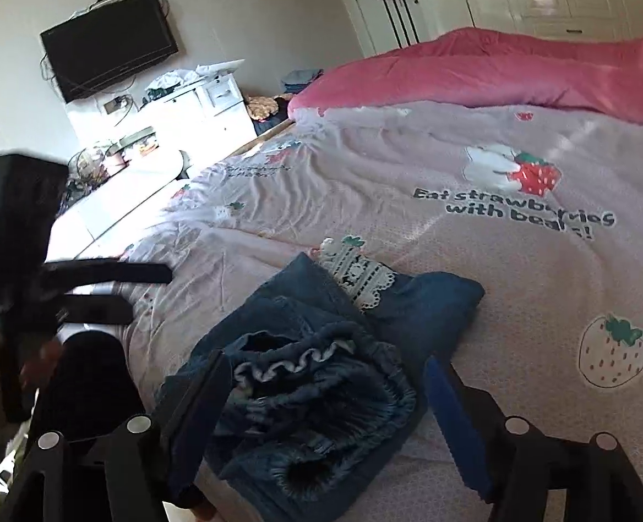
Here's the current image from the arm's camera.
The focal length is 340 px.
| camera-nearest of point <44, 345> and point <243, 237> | point <44, 345> |
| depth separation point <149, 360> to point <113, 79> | 107.1 cm |
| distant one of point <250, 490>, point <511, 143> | point <511, 143> |
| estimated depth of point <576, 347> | 18.2 cm |
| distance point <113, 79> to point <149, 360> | 184.1 cm |
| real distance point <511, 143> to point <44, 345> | 62.8 cm |
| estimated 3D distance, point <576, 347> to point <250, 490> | 24.0 cm |
